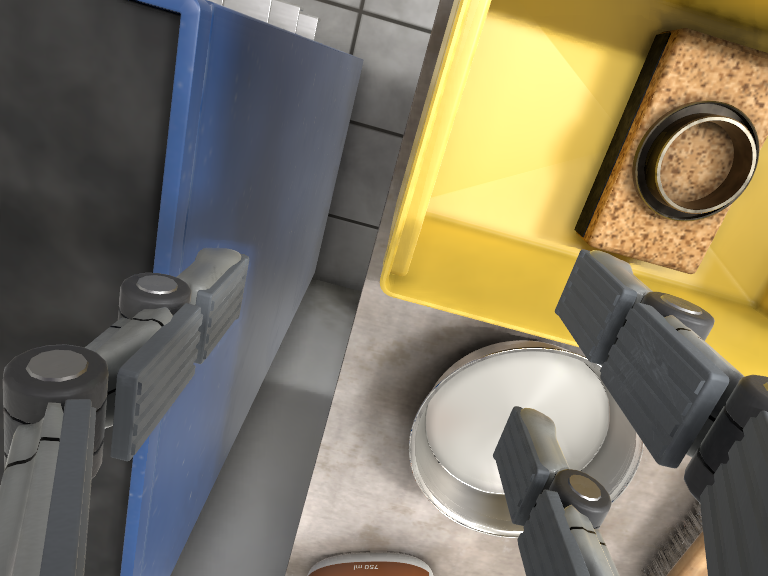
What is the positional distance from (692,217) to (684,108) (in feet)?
0.181

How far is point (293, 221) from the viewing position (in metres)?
0.661

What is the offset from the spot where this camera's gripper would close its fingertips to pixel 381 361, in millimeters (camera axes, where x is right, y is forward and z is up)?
(-3, 228, -35)

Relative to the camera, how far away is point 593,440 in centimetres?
37.6

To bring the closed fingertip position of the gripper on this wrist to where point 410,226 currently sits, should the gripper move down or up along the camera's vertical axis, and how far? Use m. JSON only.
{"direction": "up", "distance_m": 0.039}

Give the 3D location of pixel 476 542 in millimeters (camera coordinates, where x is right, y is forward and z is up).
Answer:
(75, 432, -206)

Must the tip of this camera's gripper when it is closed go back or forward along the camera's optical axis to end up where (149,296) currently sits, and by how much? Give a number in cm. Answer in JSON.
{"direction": "back", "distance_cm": 3.1}

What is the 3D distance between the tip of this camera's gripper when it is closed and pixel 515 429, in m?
0.049

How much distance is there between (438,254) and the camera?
9.99 inches

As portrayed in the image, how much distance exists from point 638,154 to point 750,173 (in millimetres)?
51

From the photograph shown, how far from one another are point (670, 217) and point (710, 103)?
0.055m

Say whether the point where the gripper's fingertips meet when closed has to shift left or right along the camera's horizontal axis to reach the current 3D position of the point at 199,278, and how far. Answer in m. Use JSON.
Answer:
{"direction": "left", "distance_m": 0.046}

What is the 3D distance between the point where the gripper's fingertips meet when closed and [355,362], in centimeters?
23.3

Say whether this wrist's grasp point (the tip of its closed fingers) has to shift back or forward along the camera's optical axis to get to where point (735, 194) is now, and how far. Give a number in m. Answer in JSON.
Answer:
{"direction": "forward", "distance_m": 0.111}

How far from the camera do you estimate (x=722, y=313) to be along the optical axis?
29.3 cm

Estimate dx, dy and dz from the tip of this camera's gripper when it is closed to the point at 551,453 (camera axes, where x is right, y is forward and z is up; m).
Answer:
(0.045, 0.003, -0.030)

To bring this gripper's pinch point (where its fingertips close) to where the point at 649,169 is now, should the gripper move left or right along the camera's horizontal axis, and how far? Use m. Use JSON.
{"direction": "right", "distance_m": 0.128}

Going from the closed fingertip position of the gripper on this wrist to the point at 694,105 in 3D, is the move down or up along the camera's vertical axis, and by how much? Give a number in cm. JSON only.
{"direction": "up", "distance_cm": 10.3}

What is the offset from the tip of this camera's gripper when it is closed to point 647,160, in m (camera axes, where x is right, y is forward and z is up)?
(0.128, 0.117, 0.079)

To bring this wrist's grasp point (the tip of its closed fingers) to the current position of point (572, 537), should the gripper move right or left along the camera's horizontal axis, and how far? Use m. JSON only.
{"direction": "right", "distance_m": 0.042}
